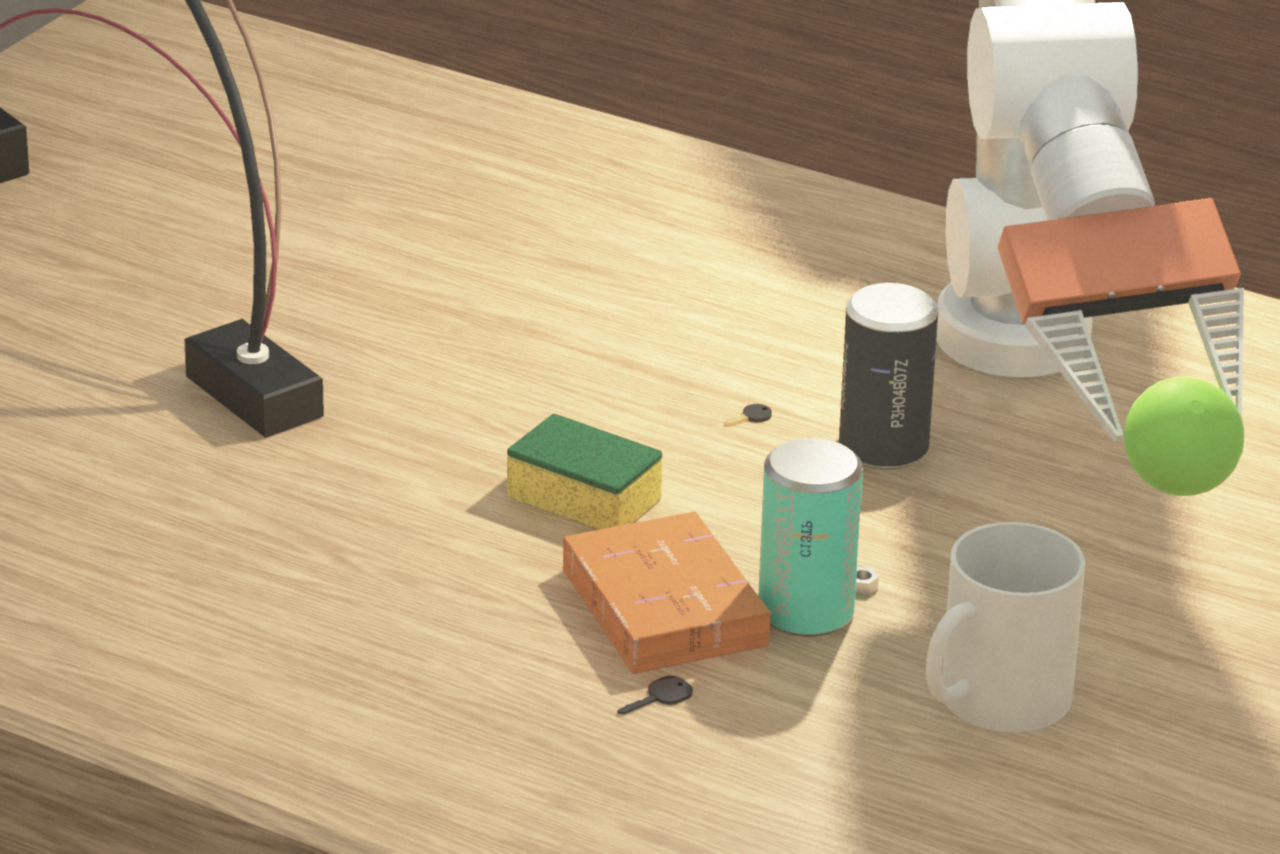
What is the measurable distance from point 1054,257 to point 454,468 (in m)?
0.505

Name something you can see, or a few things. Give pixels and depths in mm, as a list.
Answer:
- can (810, 536): 2640 mm
- nut (866, 581): 2727 mm

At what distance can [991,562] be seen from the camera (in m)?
2.626

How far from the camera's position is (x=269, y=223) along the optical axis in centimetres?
291.3

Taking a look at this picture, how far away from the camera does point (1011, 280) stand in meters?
2.601

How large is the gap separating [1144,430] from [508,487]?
51.7cm

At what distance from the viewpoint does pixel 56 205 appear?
10.460 ft

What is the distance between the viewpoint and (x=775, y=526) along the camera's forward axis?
264.9 centimetres

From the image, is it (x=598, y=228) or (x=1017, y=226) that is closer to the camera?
(x=1017, y=226)

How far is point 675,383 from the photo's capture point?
9.742 feet

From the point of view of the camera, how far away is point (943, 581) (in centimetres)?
274.8

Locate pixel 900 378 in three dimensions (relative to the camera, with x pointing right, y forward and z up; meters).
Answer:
(0.185, 2.827, 0.035)

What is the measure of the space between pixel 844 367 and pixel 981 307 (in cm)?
18.6

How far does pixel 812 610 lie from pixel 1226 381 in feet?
1.056

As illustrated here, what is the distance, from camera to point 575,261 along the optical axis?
10.258ft

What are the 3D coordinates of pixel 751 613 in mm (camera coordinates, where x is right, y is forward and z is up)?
(75, 2658, -125)

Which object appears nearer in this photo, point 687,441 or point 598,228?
point 687,441

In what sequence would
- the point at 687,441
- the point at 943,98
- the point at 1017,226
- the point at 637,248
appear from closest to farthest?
the point at 1017,226
the point at 687,441
the point at 637,248
the point at 943,98
